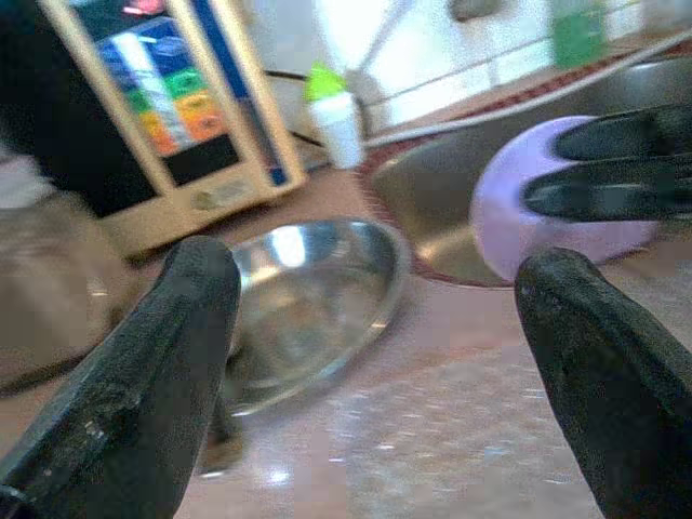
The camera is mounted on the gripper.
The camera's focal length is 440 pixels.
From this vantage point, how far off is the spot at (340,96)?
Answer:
47 cm
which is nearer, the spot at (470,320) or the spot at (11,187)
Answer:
the spot at (470,320)
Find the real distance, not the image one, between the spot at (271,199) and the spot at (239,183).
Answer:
4 cm
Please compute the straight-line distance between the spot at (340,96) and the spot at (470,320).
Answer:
32 cm
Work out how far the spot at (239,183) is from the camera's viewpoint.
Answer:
43 cm
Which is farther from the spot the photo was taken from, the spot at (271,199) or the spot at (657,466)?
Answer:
the spot at (271,199)
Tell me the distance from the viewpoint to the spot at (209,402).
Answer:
8 cm
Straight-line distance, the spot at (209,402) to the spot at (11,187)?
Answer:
31 cm
